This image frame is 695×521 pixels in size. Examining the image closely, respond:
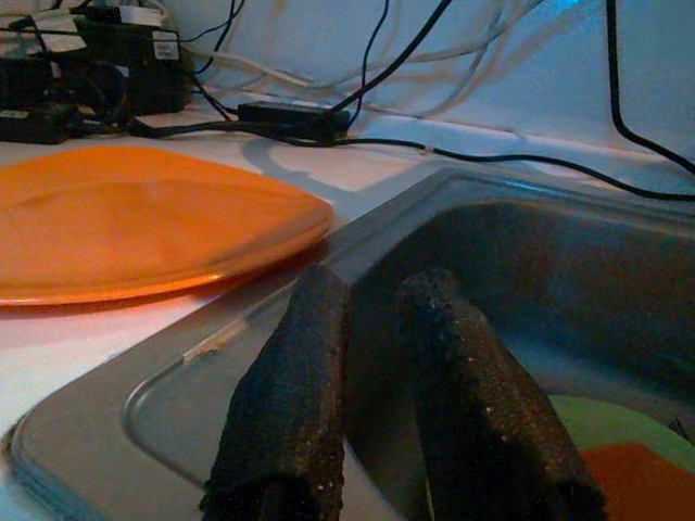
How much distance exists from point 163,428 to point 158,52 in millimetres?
587

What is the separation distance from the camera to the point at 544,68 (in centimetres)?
43.3

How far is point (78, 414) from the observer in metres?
0.14

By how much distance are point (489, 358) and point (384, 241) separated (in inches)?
8.89

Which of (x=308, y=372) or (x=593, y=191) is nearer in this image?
(x=308, y=372)

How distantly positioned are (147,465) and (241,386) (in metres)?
0.07

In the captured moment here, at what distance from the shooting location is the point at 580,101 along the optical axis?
0.43 m

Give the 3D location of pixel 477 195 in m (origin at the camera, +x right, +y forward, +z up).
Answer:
(0.120, 0.402, 0.056)

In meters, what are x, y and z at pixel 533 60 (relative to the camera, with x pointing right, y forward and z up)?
(0.187, 0.434, 0.198)

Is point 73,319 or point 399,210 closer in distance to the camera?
point 73,319

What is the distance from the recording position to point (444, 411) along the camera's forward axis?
6.8 cm

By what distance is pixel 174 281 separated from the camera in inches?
7.61

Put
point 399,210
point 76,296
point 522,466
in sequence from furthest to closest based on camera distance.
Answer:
point 399,210 → point 76,296 → point 522,466

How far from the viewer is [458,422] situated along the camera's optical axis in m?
0.07

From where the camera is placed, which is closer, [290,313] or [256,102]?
[290,313]

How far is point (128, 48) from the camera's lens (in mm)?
554

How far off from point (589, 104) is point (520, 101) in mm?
66

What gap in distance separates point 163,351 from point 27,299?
0.208ft

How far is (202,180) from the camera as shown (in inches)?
13.40

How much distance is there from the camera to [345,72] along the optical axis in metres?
0.53

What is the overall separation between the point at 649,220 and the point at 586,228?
0.160 ft

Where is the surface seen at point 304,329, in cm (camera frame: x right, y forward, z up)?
(-0.8, 7.6, -1.3)

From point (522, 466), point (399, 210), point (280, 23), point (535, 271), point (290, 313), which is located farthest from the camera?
point (280, 23)
